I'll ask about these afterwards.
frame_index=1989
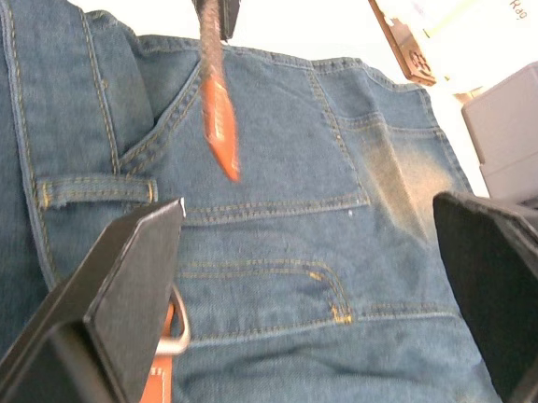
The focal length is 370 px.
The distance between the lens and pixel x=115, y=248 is 6.9 centimetres.
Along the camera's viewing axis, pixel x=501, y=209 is 7.1 centimetres out.
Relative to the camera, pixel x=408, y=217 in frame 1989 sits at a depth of 29.5 centimetres.
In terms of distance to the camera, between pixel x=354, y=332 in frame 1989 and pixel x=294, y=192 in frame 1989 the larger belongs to pixel x=294, y=192 in frame 1989.
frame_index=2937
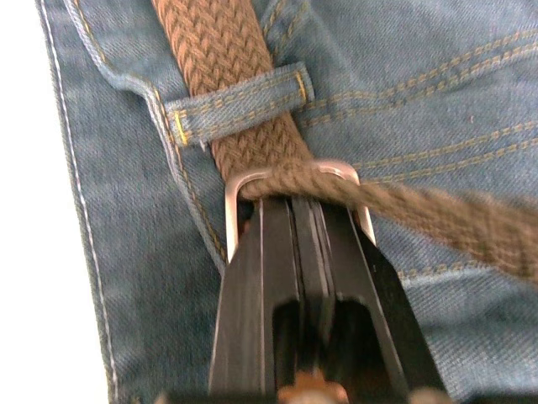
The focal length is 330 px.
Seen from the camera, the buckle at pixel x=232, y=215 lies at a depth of 8.7 centimetres.
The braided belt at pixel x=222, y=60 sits 10.8 centimetres from the camera.
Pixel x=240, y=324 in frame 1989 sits 16.5 centimetres from the camera.
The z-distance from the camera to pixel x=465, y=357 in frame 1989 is 24.1 centimetres.
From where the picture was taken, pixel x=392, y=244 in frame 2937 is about 9.6 centimetres away.
